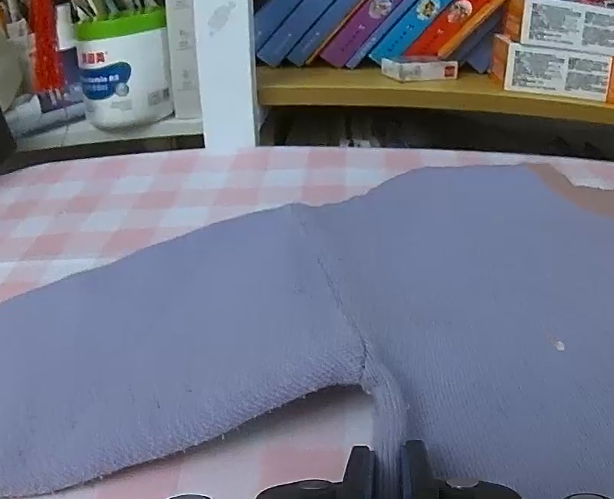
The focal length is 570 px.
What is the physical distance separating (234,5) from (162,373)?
11.09 inches

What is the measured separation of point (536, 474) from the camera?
0.147 meters

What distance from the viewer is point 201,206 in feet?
1.108

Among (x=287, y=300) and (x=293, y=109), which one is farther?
(x=293, y=109)

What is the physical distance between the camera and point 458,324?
0.209 metres

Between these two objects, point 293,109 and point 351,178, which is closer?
point 351,178

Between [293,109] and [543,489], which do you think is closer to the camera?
[543,489]

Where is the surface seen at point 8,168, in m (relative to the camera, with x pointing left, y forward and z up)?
(0.283, 0.486, 0.083)

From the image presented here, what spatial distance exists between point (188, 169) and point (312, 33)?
169mm

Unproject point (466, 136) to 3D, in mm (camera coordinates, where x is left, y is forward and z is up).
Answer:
(-140, 495, 104)

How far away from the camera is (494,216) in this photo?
0.923 ft

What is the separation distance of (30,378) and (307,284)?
115 millimetres

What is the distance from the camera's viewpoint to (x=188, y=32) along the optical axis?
45.2 cm

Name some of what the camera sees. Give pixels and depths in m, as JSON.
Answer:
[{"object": "checked cloth", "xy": [71, 205], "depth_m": 0.356}, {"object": "sweater", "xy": [508, 282], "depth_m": 0.231}]

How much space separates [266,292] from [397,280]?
0.179 ft

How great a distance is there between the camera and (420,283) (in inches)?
9.23

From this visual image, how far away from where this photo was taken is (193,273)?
9.38 inches

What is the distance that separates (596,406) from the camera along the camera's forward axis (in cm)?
16.6
